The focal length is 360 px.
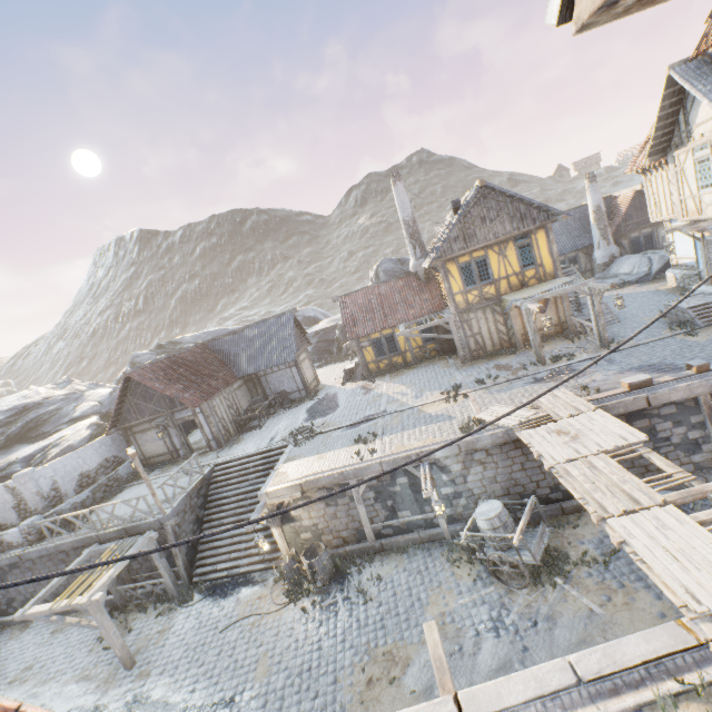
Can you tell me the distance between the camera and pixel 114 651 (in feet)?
39.2

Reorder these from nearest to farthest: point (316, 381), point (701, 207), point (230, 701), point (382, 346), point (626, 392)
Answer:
point (230, 701) < point (626, 392) < point (701, 207) < point (382, 346) < point (316, 381)

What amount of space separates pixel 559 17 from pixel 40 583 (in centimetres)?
2464

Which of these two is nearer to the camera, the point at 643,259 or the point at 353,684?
the point at 353,684

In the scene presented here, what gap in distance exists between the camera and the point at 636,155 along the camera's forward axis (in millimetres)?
20188

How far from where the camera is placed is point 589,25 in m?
1.29

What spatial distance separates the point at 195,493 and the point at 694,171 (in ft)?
84.7

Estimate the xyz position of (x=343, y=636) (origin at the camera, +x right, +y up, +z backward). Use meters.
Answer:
(-0.38, -8.38, -10.62)

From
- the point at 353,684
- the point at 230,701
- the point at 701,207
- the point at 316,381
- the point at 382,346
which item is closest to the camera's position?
the point at 353,684

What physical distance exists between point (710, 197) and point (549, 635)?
17199 millimetres

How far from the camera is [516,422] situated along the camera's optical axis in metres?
12.0

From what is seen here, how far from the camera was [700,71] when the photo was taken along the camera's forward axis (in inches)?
515

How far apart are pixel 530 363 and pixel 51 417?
36.0 m

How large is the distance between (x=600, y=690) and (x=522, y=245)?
58.8 feet

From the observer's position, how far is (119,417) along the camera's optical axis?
2075 cm

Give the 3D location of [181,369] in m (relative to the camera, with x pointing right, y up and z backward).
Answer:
(-10.75, -0.86, -21.98)

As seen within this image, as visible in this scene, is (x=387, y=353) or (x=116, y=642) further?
(x=387, y=353)

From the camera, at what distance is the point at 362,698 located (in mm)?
8891

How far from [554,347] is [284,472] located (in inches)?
567

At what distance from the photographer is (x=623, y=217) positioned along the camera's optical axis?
26.5m

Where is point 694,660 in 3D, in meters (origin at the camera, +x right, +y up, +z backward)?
(4.64, -4.17, -4.88)

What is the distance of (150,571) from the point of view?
15383 millimetres

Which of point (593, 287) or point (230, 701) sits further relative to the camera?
point (593, 287)
